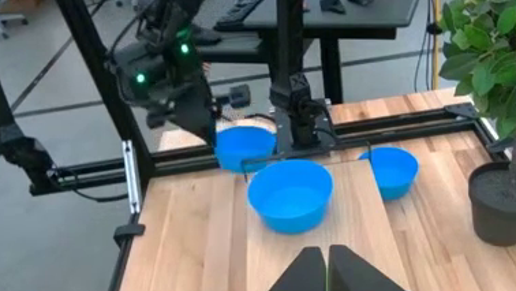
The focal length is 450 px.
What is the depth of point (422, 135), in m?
0.963
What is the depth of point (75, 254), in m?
2.025
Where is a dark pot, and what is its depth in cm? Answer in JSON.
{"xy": [504, 215], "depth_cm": 65.8}
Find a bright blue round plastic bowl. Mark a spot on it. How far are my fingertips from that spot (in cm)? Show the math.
Where the fingertips would meet: pixel (327, 264), depth ≈ 10.9 cm
Bright blue round plastic bowl: pixel (292, 186), depth ≈ 64.5 cm
Forward = object depth - fingertip depth = 64.5 - 10.9 = 53.6 cm
Right of the fingertips ≈ 0.2 cm
Down from the fingertips ≈ -2.2 cm
Total distance = √(forward² + right² + down²) = √(53.6² + 0.2² + (-2.2)²) = 53.6 cm
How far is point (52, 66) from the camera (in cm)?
367.0
